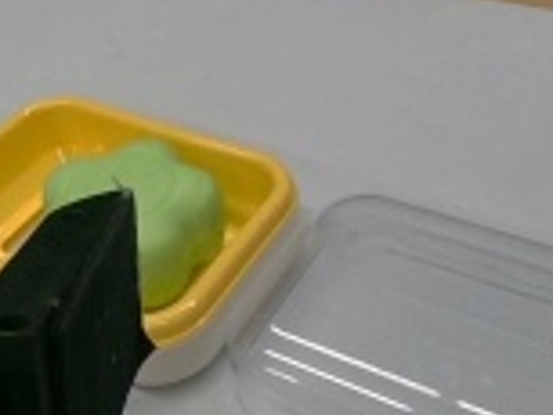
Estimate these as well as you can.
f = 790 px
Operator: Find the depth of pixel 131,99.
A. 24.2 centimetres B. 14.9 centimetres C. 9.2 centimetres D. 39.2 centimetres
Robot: D
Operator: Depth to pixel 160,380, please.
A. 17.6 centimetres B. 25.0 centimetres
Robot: B
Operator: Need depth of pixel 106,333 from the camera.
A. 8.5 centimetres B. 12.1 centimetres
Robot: A
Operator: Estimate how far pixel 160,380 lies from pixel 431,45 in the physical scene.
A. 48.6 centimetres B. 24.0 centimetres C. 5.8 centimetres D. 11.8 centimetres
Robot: B
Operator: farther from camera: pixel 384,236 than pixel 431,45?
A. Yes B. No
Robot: B
